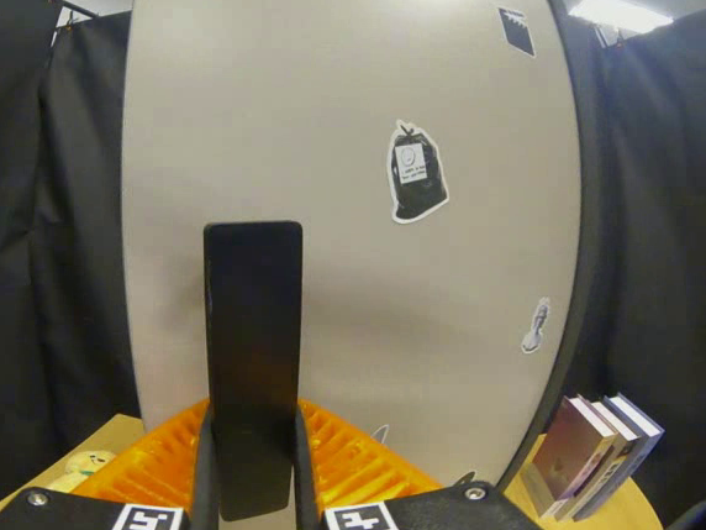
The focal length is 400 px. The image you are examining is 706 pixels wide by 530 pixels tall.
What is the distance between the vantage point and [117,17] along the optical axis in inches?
35.55

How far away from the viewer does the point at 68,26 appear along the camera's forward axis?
0.867 metres

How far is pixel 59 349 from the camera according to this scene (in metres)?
0.846

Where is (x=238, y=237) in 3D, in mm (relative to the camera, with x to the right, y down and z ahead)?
(-32, -9, 110)

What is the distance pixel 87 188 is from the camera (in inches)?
34.34

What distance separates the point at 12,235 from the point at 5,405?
53.3 cm

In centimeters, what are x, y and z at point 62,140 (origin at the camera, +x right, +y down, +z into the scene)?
(-78.9, -39.2, 85.4)

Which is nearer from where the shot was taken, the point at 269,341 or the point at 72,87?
the point at 269,341

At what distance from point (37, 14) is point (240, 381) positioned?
1474 mm

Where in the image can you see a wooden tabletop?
(622,525)

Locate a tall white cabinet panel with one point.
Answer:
[326,142]

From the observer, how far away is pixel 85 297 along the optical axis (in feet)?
2.847

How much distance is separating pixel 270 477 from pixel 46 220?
1082 millimetres

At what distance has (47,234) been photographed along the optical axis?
84.4 cm

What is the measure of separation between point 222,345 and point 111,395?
1042 millimetres

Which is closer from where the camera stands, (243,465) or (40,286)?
(243,465)

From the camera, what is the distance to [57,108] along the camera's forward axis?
0.852 meters

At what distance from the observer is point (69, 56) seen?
0.864m

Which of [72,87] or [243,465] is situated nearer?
[243,465]
